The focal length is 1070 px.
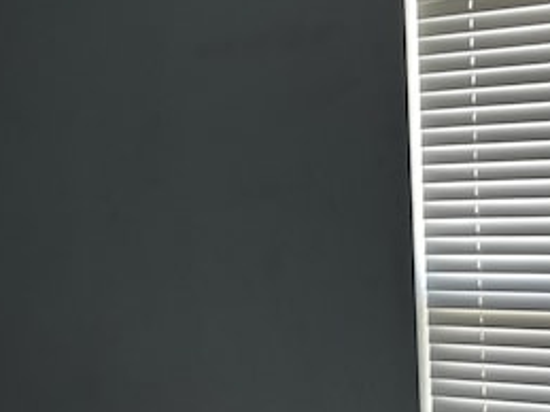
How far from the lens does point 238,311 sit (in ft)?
9.84

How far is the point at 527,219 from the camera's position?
2.66 m

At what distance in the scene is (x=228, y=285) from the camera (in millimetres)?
3013

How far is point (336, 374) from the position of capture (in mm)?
2877

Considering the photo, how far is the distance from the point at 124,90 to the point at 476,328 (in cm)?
122

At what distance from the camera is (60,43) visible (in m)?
3.23

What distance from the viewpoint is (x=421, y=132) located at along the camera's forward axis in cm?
276

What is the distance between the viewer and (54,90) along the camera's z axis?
3251 millimetres

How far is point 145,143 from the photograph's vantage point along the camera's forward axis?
10.2 ft

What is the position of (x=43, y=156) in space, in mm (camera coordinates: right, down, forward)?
(-724, -156, 3283)

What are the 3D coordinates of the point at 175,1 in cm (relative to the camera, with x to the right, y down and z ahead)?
(-29, -59, 304)

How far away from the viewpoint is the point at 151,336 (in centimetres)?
315

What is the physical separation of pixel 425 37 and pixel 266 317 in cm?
87

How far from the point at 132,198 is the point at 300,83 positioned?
639mm

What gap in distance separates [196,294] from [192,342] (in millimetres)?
145

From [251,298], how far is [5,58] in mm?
1130

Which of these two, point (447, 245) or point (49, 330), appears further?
point (49, 330)

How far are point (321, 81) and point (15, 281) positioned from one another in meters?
1.23

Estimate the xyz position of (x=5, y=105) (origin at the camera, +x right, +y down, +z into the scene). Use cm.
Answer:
(-86, -32, 334)
